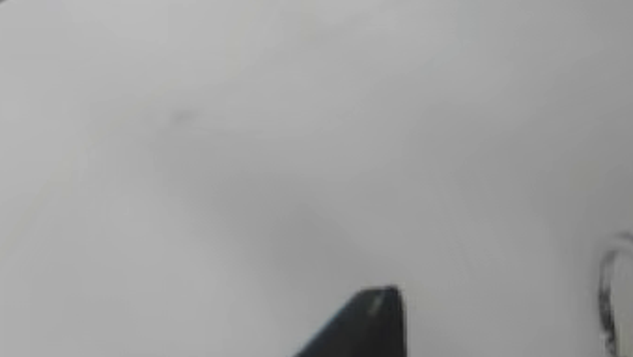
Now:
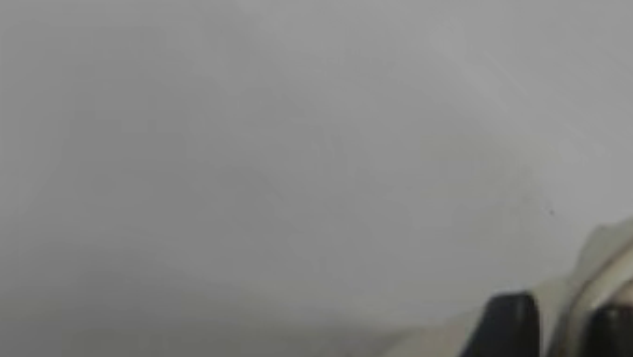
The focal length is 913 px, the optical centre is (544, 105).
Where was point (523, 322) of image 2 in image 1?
on the gripper
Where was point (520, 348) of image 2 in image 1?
on the gripper
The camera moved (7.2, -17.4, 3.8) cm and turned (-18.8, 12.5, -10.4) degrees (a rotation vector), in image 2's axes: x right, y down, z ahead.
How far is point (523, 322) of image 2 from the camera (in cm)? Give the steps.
Same point in image 1: it moves with the camera, so can't triangulate
Depth by eye ≈ 10.5 cm
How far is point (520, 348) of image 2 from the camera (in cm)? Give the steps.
Same point in image 1: it moves with the camera, so can't triangulate
Depth by eye ≈ 9.8 cm
